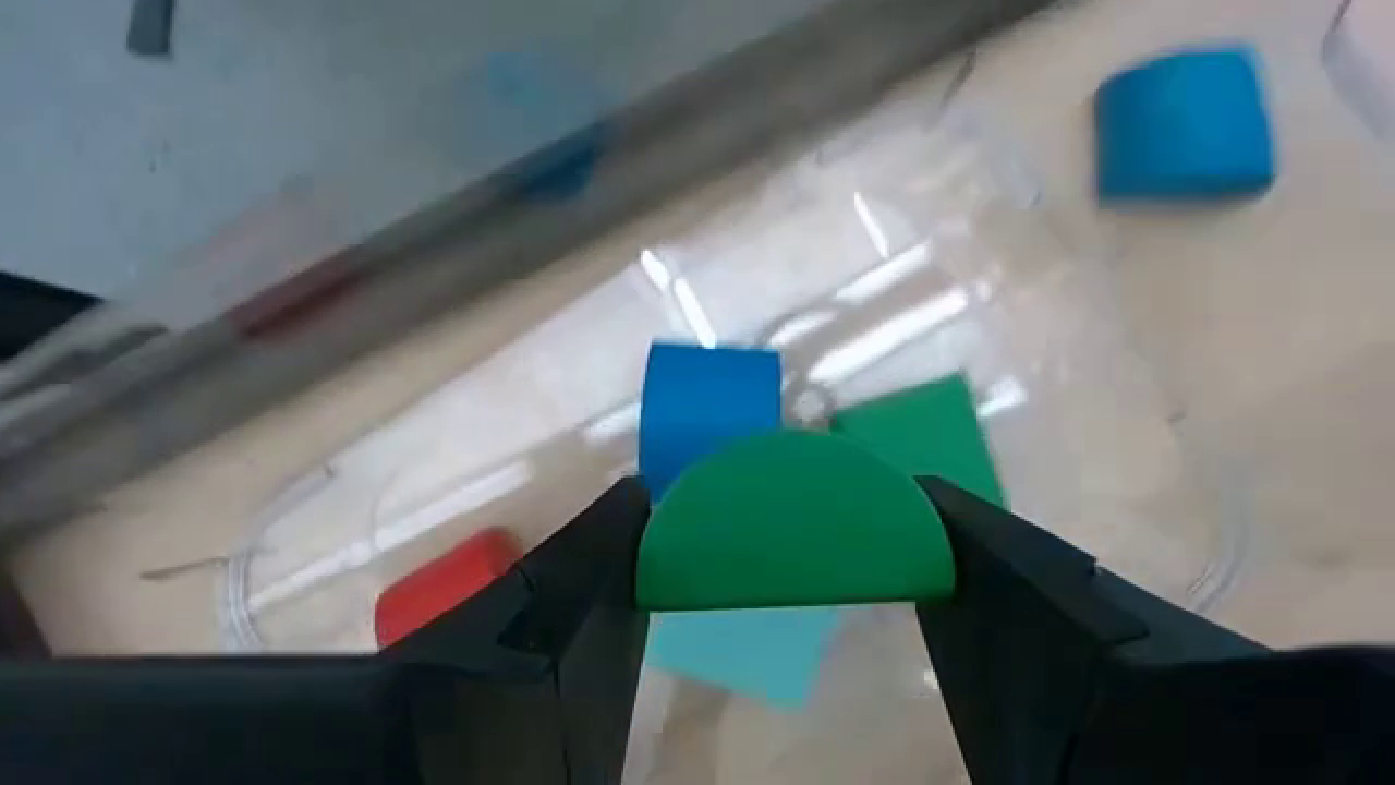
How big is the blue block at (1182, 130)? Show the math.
Real size ≈ 3.4 cm
Edge pixels: (1177, 53), (1188, 199)
Size in the image = √((1188 − 1177)² + (199 − 53)²) = 146 px
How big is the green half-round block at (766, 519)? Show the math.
Real size ≈ 3.4 cm
Edge pixels: (647, 524), (934, 512)
Size in the image = √((934 − 647)² + (524 − 512)²) = 287 px
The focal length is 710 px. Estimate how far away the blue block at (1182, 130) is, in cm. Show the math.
Depth = focal length × real size / size in the image = 710 × 3.4 / 146 = 16.5 cm
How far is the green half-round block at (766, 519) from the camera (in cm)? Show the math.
Depth = focal length × real size / size in the image = 710 × 3.4 / 287 = 8.4 cm
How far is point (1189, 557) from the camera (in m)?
0.172
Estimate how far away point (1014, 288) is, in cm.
17.7
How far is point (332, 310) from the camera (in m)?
0.164
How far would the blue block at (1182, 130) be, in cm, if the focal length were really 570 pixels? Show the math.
Depth = focal length × real size / size in the image = 570 × 3.4 / 146 = 13.3 cm
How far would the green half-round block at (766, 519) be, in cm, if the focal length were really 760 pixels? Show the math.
Depth = focal length × real size / size in the image = 760 × 3.4 / 287 = 9.0 cm
